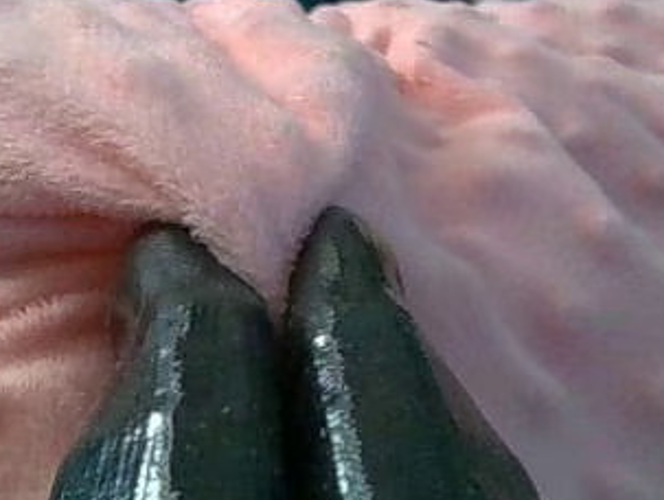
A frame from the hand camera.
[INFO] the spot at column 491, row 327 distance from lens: 124 millimeters
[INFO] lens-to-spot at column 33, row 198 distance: 102 millimeters
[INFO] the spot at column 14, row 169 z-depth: 103 millimeters
